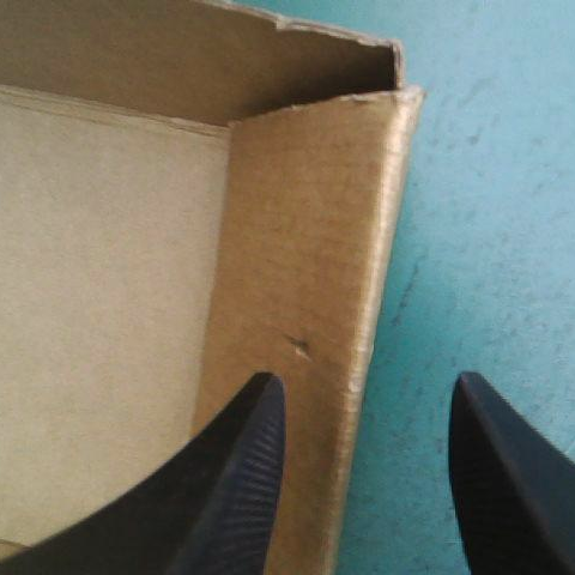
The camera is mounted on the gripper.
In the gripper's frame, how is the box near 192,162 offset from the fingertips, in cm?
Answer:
Move the gripper 6.6 cm left, 2.7 cm up and 12.6 cm forward.
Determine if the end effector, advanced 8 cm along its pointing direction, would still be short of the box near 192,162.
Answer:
Yes.
